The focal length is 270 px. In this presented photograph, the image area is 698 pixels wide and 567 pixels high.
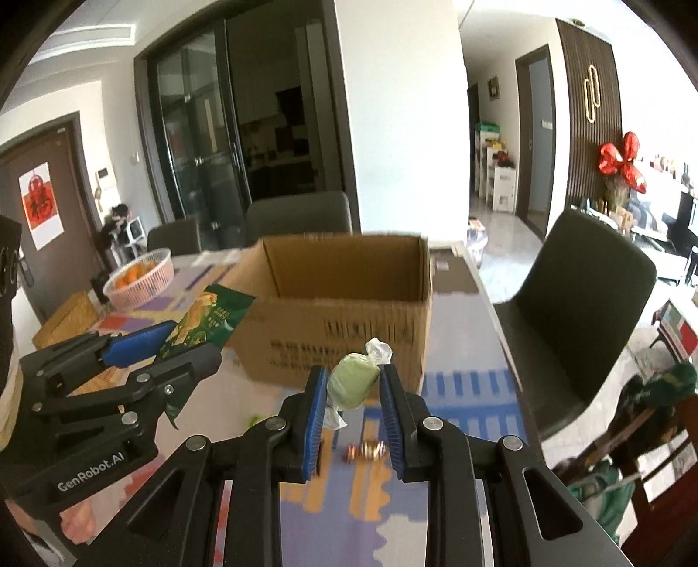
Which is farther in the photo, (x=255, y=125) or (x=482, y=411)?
(x=255, y=125)

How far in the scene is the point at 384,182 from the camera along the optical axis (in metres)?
1.28

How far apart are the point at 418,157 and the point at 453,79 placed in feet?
1.55

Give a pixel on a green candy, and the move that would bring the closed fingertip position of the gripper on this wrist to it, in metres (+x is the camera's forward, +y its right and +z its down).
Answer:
[353, 382], offset (-0.013, -0.001, 0.000)

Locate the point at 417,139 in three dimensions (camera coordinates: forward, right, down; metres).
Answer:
(1.122, 0.316, -0.788)

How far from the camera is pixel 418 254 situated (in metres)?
0.33

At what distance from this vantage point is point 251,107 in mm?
2799

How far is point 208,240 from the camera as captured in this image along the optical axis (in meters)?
1.85

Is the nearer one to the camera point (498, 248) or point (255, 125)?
point (498, 248)

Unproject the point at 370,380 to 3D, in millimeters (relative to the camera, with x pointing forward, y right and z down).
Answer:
(117, 8, 36)

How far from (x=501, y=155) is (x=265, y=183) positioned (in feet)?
10.45

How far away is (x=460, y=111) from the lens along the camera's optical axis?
38.93 inches

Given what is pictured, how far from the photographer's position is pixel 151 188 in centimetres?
149.7

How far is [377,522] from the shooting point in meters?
0.19

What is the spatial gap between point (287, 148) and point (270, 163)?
0.33m

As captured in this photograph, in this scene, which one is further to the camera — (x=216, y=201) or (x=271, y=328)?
(x=216, y=201)

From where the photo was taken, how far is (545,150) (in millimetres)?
2236

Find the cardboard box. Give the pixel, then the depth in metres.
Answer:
(349,332), 0.244 metres

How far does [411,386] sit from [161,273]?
0.70 m
